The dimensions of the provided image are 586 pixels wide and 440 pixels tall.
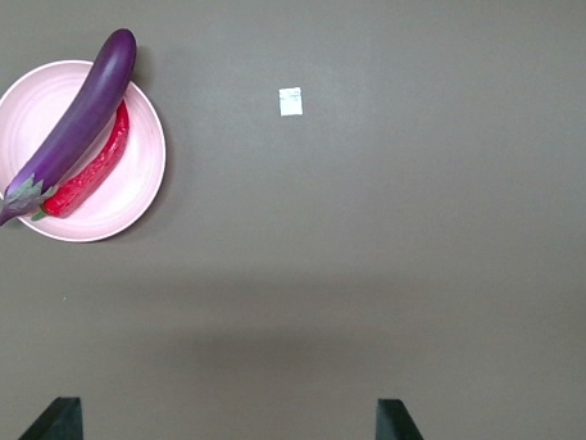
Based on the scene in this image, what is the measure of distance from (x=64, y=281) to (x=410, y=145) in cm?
43.3

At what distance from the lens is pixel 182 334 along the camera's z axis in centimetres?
58.1

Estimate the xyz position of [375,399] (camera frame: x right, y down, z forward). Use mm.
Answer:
(97, 215, 599)

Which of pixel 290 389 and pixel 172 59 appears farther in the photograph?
pixel 290 389

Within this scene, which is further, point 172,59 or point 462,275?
point 462,275

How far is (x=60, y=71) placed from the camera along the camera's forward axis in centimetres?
53.4

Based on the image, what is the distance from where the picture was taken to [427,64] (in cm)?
56.7

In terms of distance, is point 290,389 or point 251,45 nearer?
point 251,45

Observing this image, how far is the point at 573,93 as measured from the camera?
577mm

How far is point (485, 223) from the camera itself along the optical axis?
1.920 ft

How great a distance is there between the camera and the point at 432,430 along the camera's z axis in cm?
60.5

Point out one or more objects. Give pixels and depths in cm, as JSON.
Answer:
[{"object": "eggplant", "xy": [76, 121], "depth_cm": 49.3}, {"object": "small white tag", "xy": [291, 101], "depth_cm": 56.4}]

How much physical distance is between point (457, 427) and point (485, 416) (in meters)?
0.036

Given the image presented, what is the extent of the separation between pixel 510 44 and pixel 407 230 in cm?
23.8

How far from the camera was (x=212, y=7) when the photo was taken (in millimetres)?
551

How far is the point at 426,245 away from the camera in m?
0.585

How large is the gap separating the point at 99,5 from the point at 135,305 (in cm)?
34.6

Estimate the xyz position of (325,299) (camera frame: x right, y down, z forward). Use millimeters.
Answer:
(37, 93, 585)
